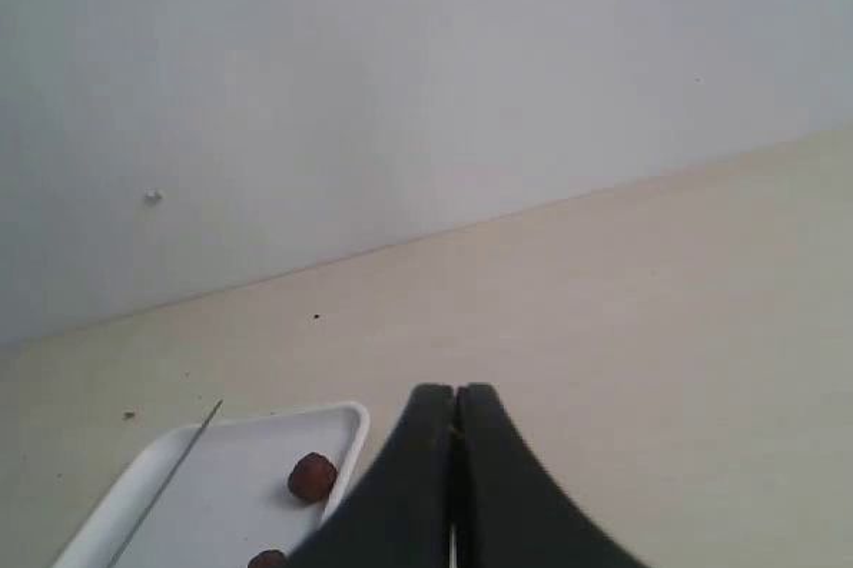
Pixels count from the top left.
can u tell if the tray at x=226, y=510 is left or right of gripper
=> Left
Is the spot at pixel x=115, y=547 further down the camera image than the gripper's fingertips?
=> Yes
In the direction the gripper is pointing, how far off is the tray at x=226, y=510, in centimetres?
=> ~25.9 centimetres
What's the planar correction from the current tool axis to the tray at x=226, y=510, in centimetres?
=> 13.7 centimetres left, then 24.3 centimetres down
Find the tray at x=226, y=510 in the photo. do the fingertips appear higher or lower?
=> Higher
